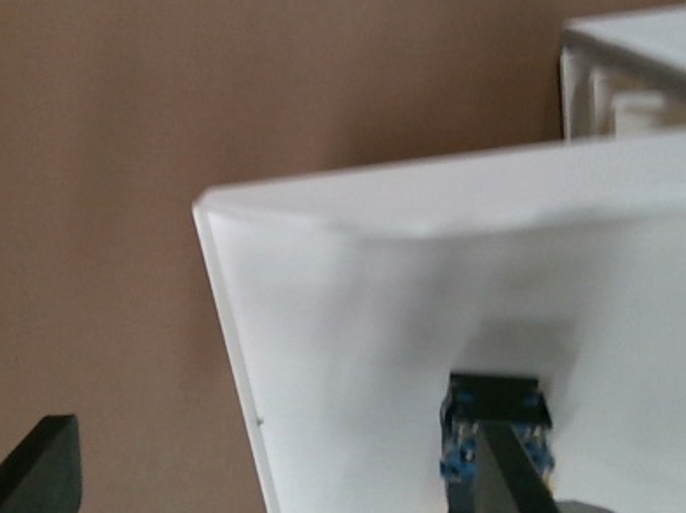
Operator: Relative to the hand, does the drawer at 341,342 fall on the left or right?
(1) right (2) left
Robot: 1
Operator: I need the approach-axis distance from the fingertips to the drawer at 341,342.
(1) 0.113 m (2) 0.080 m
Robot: 2
